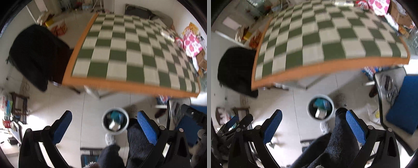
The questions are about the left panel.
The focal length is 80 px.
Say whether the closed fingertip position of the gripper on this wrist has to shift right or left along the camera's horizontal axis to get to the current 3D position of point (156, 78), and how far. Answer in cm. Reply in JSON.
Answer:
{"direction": "right", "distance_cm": 22.1}

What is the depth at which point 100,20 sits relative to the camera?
43.5 centimetres

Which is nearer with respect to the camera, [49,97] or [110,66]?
[110,66]

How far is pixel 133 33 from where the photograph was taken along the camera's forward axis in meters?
0.37

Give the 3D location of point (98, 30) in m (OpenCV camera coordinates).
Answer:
(-0.031, -0.348, 0.386)

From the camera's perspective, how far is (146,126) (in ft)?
0.28

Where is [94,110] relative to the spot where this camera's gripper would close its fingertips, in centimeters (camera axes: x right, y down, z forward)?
(-11.8, 25.1, 84.2)

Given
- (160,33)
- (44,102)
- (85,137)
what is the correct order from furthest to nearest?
(44,102) > (85,137) > (160,33)

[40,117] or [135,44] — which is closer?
[135,44]

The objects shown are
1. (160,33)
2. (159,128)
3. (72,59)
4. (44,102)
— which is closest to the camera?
(159,128)

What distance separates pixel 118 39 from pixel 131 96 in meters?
0.80

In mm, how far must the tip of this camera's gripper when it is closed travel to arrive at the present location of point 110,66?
214

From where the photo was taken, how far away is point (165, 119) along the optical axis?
85.3 cm

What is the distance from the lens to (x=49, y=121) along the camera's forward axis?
93.8 cm

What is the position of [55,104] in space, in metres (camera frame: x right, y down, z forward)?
(-0.736, 0.246, 1.012)

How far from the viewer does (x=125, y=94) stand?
3.337ft

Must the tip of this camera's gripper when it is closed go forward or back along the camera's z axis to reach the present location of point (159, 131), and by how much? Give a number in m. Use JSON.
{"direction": "back", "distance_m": 0.069}

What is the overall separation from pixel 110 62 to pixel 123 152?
109.2cm

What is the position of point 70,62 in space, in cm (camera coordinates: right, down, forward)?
(-15.0, -11.6, 32.3)

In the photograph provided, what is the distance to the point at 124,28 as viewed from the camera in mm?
390

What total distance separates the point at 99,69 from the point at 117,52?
0.12 metres

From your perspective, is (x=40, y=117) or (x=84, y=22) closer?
(x=40, y=117)

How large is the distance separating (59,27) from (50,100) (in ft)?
5.77

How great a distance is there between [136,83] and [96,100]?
0.78m

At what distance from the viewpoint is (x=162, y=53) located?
32.2cm

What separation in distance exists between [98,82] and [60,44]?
796 mm

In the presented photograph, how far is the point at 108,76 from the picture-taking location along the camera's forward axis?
29.3 centimetres
